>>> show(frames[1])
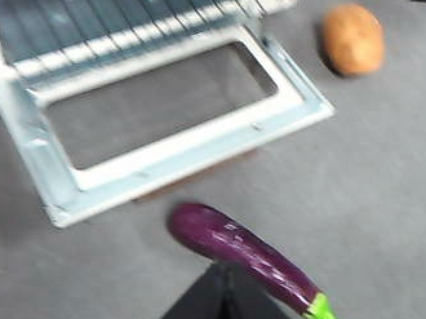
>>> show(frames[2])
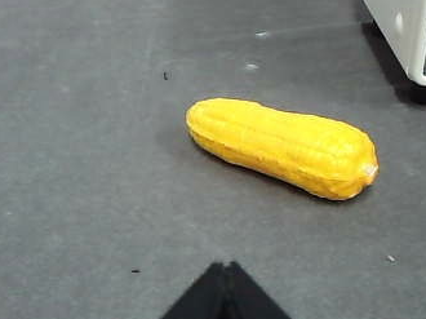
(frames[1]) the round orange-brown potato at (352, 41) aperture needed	6.7 cm
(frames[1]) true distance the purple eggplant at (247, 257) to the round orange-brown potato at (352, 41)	27.9 cm
